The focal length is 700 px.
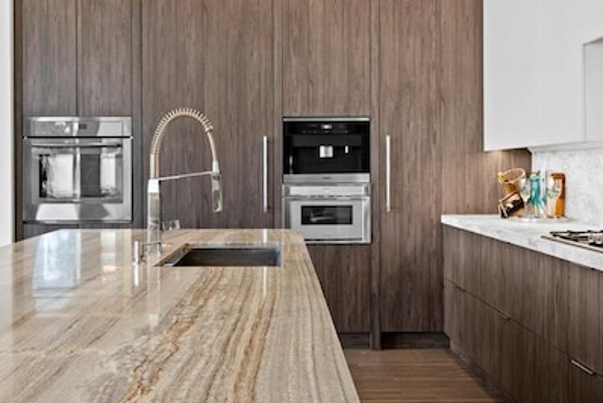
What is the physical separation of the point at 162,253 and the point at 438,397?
1.86 m

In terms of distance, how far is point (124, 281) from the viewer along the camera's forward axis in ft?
5.61

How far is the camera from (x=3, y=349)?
3.39 feet

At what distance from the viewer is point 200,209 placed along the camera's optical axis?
4.34m

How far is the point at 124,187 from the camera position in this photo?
433 centimetres

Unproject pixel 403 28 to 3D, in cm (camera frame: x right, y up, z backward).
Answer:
(64, 109, -434)

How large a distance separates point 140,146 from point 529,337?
100 inches

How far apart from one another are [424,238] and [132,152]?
1907 millimetres

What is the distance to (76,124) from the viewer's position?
429 cm

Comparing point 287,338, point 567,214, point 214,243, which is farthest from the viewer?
point 567,214

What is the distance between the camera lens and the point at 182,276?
1.77 meters

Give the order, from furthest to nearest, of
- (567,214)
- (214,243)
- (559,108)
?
(567,214)
(559,108)
(214,243)

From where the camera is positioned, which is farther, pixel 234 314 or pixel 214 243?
pixel 214 243

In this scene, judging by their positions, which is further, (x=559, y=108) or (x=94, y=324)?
(x=559, y=108)

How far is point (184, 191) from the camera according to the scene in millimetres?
4332

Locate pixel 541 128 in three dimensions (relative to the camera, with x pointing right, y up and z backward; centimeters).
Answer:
(118, 36, -345)

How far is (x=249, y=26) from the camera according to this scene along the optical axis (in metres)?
4.31

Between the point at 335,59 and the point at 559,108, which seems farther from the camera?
the point at 335,59

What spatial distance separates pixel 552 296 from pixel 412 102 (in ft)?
6.27

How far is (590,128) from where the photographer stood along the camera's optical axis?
2.97 meters

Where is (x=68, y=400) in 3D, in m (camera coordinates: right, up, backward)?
(-0.27, -0.23, -0.81)

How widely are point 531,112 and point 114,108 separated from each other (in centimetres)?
246

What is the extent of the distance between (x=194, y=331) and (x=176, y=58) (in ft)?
11.1
